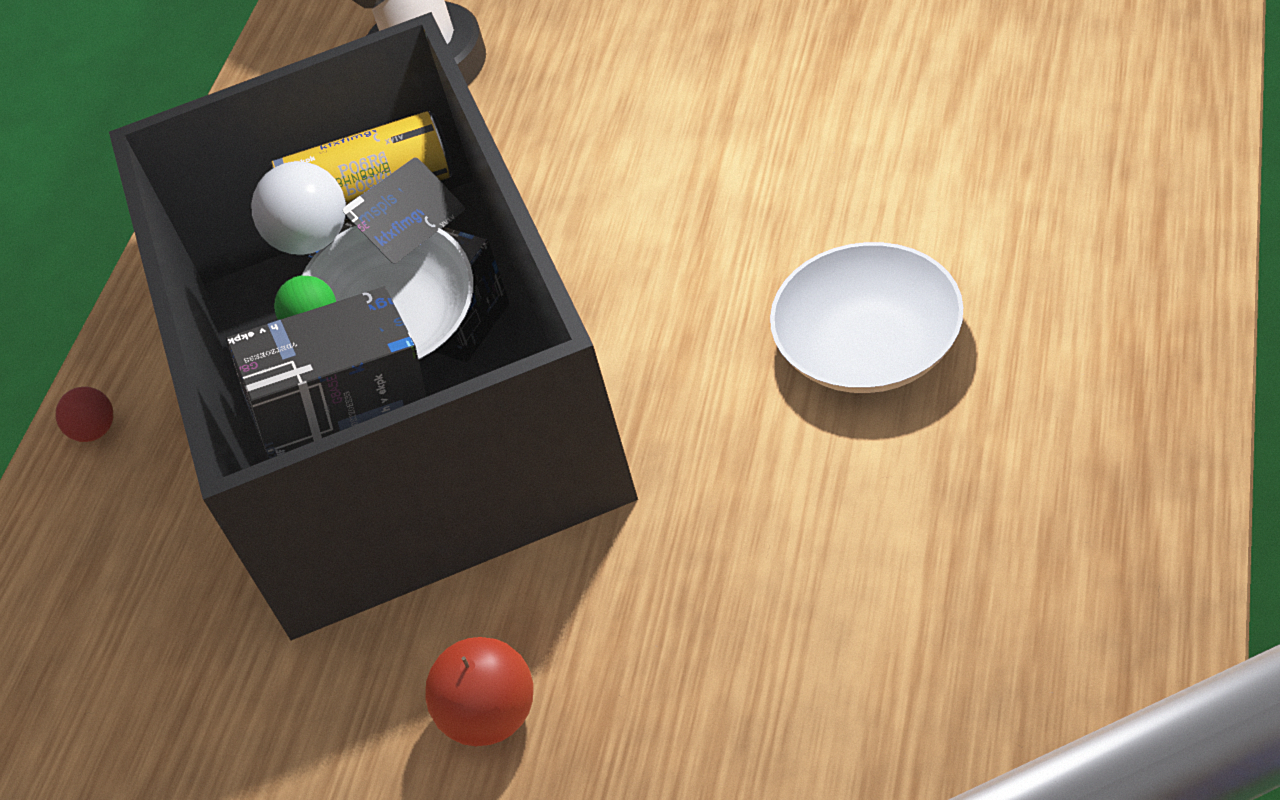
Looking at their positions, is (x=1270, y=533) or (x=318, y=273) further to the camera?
(x=1270, y=533)

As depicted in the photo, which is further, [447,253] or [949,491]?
[447,253]

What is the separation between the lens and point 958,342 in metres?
1.28

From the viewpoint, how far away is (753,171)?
1.43m

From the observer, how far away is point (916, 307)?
1296 mm

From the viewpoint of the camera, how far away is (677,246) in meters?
1.39

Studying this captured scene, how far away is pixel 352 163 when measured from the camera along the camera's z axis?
4.348ft

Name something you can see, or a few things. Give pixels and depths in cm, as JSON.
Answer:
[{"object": "card", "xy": [403, 210], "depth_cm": 127.5}, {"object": "ball", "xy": [84, 414], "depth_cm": 133.2}]

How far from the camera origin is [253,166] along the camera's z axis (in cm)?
138.1

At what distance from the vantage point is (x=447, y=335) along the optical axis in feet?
4.06

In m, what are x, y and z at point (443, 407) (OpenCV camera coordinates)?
(-0.123, 0.005, 1.102)

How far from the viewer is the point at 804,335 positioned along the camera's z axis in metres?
1.29

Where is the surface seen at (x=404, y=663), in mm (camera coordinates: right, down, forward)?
(-159, 178, 1188)

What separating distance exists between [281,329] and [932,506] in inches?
17.81

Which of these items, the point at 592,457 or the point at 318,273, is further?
the point at 318,273

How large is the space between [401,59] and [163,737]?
0.54m

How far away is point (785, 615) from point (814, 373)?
19.4cm

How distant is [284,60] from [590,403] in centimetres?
63.9
